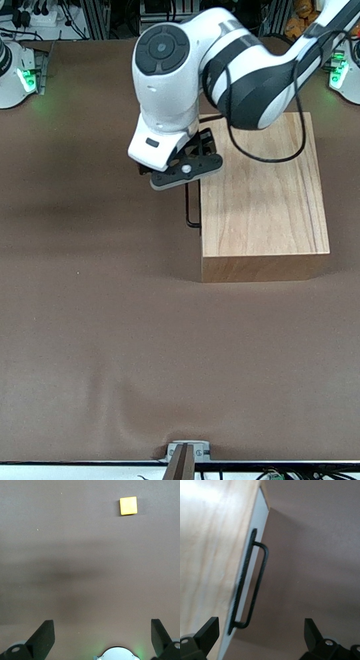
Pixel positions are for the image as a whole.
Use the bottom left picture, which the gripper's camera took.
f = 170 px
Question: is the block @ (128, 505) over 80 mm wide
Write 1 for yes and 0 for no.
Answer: 0

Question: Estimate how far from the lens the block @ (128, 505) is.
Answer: 512 mm

